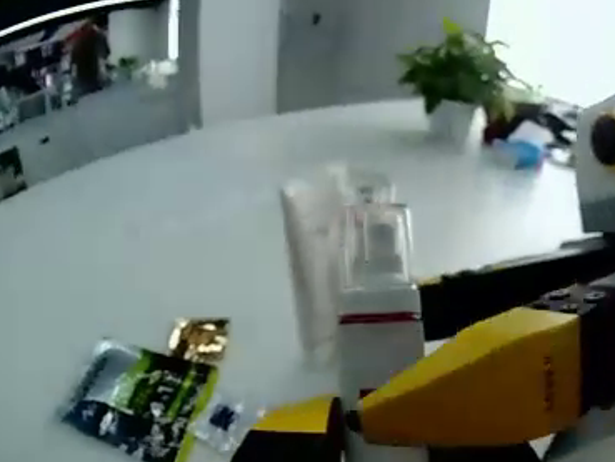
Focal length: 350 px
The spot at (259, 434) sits 8 centimetres from the camera.
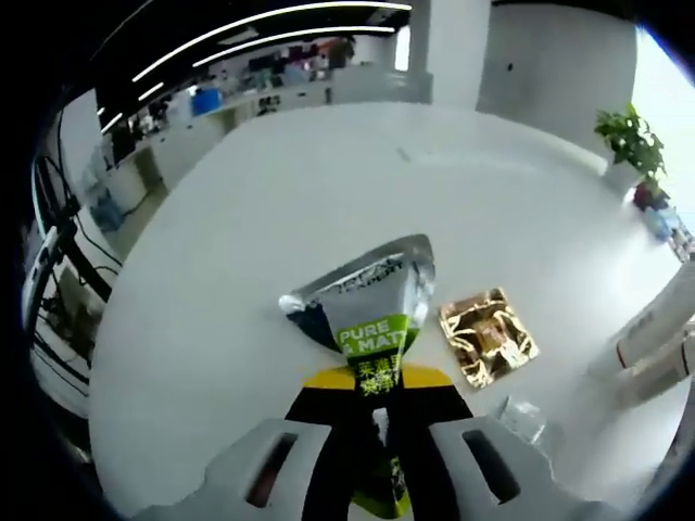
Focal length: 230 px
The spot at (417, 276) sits 14 centimetres from the camera.
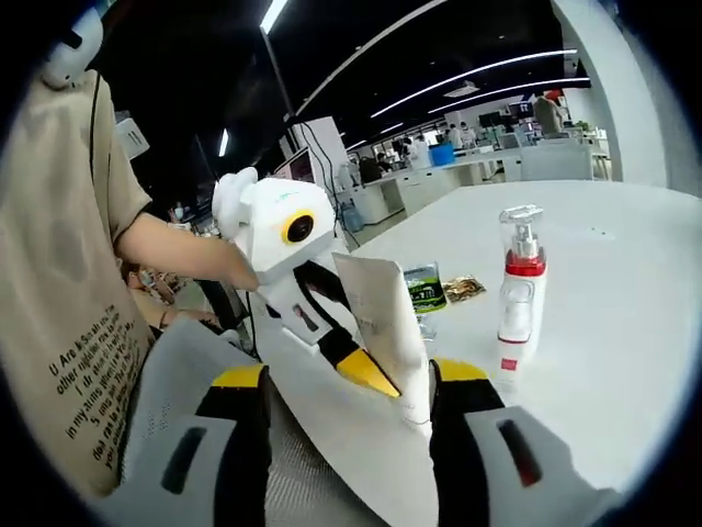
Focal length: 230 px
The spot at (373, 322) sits 13 centimetres from the camera.
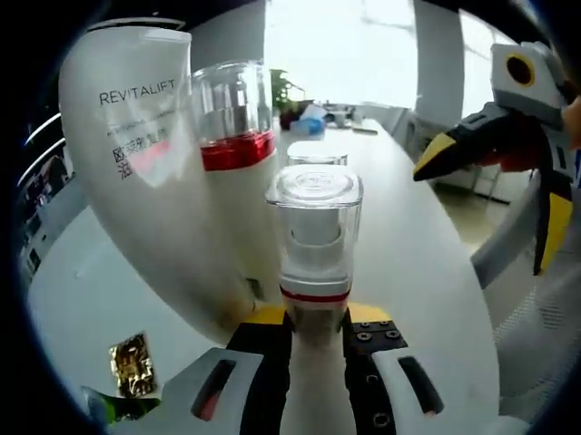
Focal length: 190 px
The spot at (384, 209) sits 26 centimetres from the camera.
